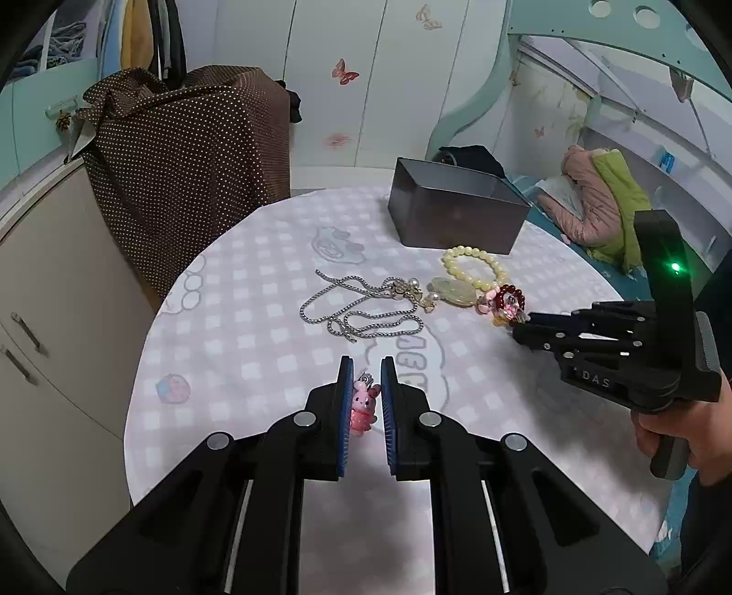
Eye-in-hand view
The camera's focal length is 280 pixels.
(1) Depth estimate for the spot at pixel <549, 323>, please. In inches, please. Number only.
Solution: 7.8
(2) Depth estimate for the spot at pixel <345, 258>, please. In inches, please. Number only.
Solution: 10.2
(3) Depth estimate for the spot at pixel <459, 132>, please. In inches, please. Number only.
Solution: 50.4
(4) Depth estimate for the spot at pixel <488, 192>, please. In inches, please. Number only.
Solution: 13.5
